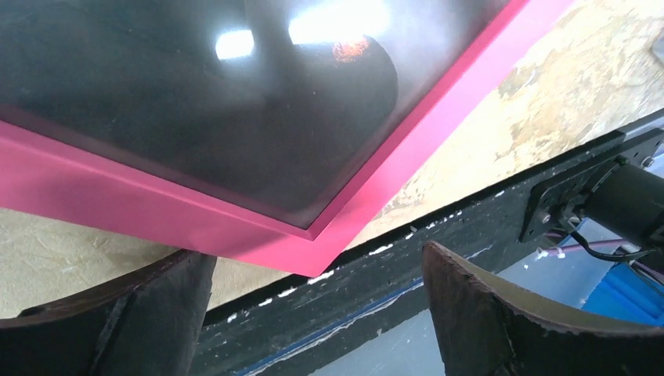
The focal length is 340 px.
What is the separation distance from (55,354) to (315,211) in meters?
0.11

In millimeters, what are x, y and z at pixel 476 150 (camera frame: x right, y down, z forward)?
(87, -26, 210)

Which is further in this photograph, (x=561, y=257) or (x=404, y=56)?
(x=561, y=257)

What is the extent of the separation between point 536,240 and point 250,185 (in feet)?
1.10

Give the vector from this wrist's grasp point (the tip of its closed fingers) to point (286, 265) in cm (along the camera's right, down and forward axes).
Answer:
(-1.6, 1.1, 1.0)

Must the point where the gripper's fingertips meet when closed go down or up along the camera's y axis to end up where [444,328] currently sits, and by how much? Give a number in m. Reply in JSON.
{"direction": "down", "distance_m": 0.024}

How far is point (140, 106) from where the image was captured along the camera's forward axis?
105 mm

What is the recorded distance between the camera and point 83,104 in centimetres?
9.8

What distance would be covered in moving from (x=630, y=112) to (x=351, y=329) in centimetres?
30.8

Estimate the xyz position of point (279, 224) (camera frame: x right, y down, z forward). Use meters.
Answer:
(-0.026, 0.015, 0.150)

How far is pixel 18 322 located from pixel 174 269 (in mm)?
47

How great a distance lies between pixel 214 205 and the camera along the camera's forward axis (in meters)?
0.13

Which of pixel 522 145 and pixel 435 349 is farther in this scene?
pixel 435 349

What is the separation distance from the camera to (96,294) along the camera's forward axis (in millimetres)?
85

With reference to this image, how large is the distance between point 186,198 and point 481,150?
0.18 metres

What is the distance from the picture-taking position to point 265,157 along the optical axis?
0.14 meters

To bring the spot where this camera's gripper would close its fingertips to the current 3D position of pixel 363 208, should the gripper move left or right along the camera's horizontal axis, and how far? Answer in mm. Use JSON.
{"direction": "right", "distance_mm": 21}

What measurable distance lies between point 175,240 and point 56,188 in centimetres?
3.9

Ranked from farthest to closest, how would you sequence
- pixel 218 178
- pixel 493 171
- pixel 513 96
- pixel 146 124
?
pixel 493 171, pixel 513 96, pixel 218 178, pixel 146 124

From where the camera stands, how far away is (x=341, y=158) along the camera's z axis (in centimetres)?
15.2

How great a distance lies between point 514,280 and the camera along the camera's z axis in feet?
1.29

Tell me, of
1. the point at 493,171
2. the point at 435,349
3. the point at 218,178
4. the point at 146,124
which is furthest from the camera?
the point at 435,349

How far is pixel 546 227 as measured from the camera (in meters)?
0.33

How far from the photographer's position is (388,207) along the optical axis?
0.20m

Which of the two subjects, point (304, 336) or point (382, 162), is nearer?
point (382, 162)

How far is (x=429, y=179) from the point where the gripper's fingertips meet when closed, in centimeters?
8.9

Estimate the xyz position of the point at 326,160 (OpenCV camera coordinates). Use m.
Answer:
(-0.005, -0.014, 0.149)
